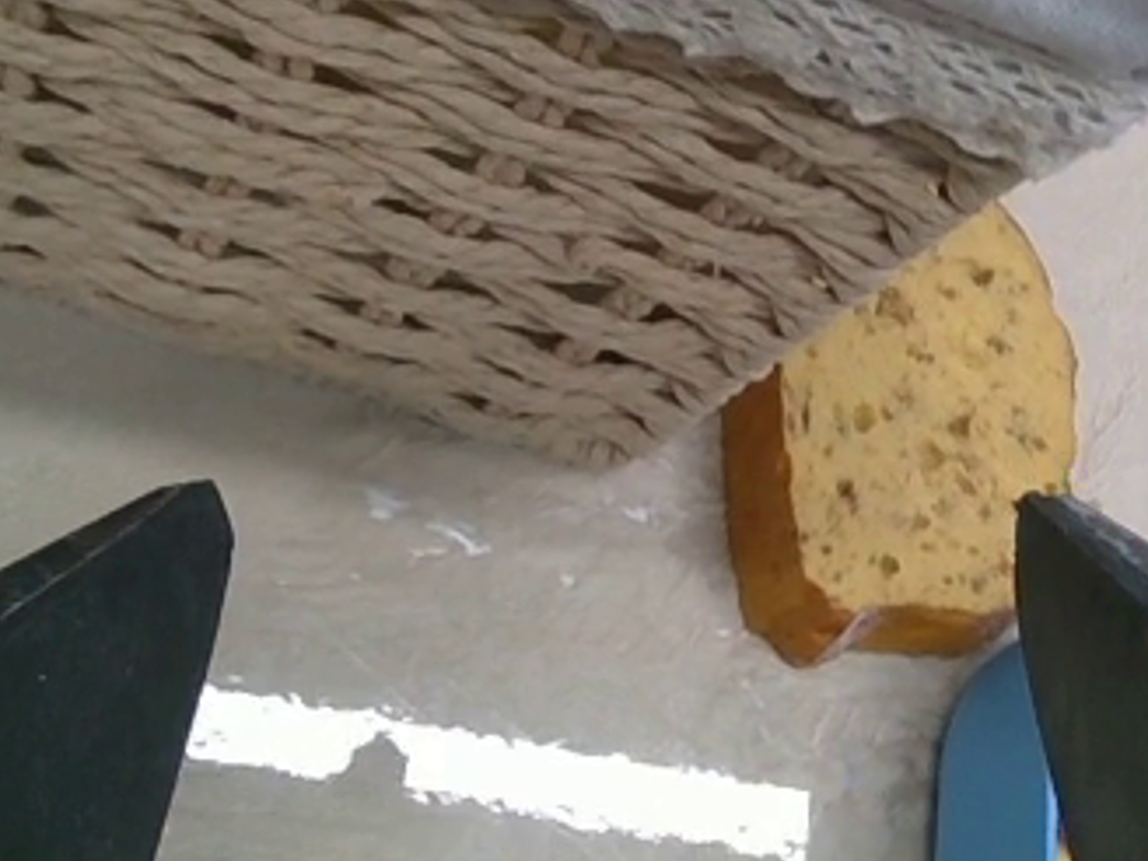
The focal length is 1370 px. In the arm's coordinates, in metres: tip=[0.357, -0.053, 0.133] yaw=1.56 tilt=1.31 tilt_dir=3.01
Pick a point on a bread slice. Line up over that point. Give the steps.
Bread slice: at (883, 460)
Where the gripper would land: (365, 693)
Gap right in the image ≈ 0.098 m
Gap up in the image ≈ 0.051 m
Image right, in the arm's axes = (cos(yaw), sin(yaw)) = (cos(1.56), sin(1.56)) = (0.011, 1.000)
Image up, in the arm's axes = (-sin(yaw), cos(yaw)) = (-1.000, 0.011)
Move = gap right × image right + gap up × image up = 0.098 × (0.011, 1.000) + 0.051 × (-1.000, 0.011) = (-0.050, 0.099) m
Target = tip + move = (0.357, -0.053) + (-0.050, 0.099) = (0.307, 0.046) m
Distance to move = √((-0.050)² + 0.099²) = 0.111 m
Lined up before moving (within 0.02 m)? 0.111 ≥ 0.02, so no
